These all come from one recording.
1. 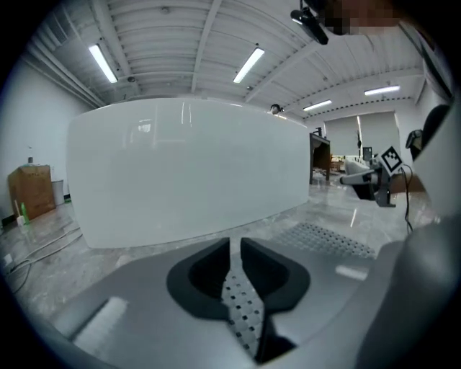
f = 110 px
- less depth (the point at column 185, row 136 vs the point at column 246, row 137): The point at column 185, row 136
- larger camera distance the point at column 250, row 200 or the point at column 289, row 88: The point at column 289, row 88
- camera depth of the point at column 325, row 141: 145 centimeters
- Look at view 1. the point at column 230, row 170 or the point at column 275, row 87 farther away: The point at column 275, row 87
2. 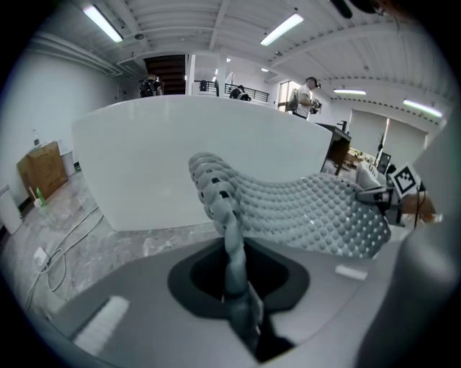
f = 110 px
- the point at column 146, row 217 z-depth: 40 centimeters
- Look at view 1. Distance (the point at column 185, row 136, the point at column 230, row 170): 21 centimeters
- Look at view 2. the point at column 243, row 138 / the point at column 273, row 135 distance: 13 centimeters
